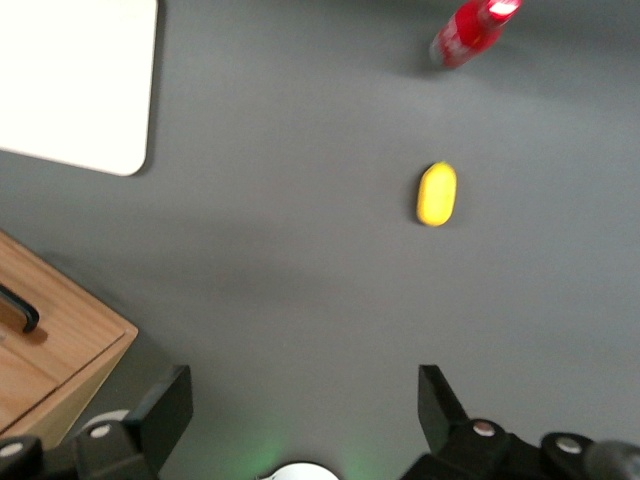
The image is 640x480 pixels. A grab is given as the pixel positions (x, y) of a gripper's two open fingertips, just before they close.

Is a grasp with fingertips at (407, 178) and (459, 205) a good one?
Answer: Yes

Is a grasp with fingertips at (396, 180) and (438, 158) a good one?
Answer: No

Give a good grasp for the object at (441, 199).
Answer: [[409, 192], [457, 194]]

